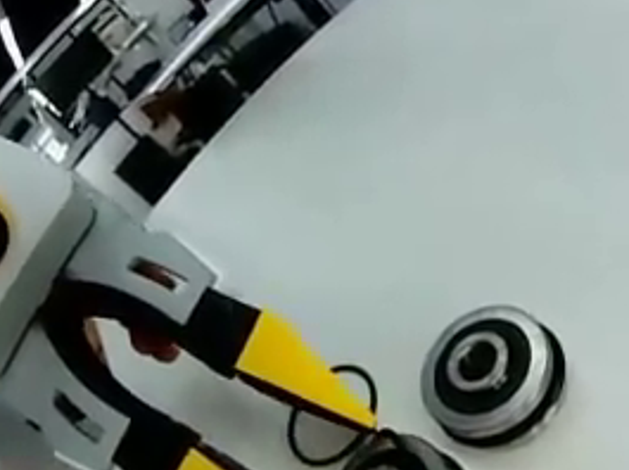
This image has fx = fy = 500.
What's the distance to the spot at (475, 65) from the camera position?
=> approximately 30.4 cm
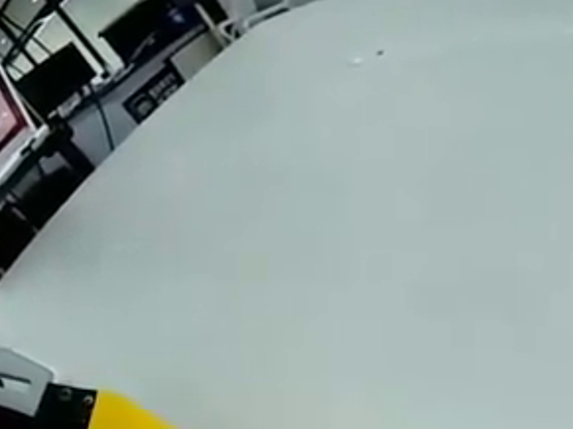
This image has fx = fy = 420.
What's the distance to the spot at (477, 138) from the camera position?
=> approximately 24.7 cm
